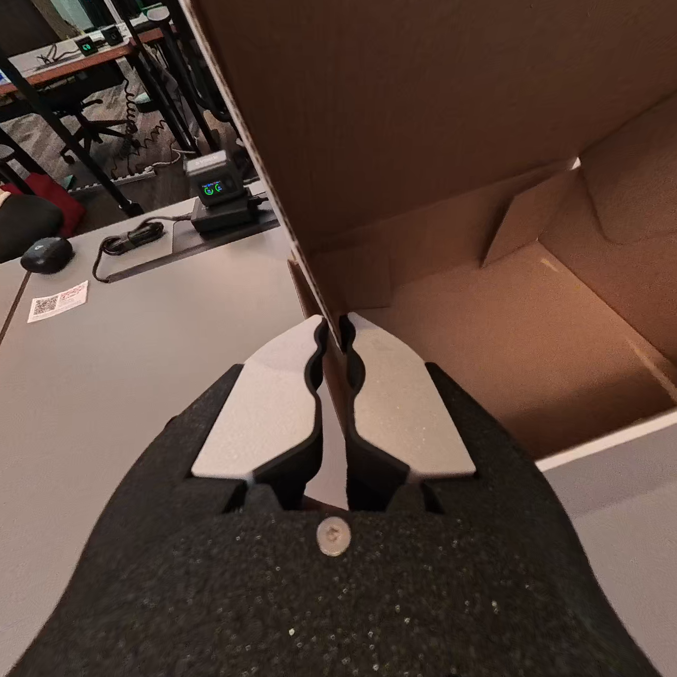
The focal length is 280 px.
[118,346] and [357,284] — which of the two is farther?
[118,346]

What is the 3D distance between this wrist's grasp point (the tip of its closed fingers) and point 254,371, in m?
0.061

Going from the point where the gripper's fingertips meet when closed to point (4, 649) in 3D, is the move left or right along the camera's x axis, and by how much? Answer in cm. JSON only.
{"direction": "left", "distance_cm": 27.9}

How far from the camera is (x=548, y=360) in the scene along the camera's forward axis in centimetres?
28.7

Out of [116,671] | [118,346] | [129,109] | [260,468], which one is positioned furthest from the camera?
[129,109]

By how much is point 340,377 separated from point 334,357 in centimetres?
1.9

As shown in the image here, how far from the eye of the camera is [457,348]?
30.9 cm

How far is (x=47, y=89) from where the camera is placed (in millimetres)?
1571

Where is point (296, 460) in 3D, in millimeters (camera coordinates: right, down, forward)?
(-10, 29, 68)

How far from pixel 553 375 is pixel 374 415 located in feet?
0.939

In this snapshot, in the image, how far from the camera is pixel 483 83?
5.41 inches

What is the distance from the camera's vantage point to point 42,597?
0.253m

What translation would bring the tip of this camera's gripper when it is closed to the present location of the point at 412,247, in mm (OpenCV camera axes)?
(80, -86, 158)

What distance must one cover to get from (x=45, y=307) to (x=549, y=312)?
72.7 cm

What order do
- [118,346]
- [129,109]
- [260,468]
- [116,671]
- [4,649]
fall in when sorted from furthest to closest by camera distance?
1. [129,109]
2. [118,346]
3. [4,649]
4. [260,468]
5. [116,671]

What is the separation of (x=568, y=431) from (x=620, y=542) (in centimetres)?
8.1

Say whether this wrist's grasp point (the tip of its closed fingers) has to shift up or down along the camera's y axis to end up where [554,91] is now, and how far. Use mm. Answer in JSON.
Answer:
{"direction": "up", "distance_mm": 129}

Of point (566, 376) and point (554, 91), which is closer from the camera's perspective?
point (554, 91)

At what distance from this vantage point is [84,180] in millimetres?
2279

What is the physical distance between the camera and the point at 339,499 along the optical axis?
256 millimetres

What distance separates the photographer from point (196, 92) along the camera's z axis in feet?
4.818

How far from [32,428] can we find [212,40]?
470mm

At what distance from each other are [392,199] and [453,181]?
0.172 ft

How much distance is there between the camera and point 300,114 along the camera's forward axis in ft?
0.385

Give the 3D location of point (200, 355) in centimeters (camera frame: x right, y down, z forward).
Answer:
(-17.6, 2.2, 36.3)

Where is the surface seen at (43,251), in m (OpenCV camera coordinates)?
(-0.514, -0.151, 0.495)

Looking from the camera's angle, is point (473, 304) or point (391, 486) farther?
point (473, 304)
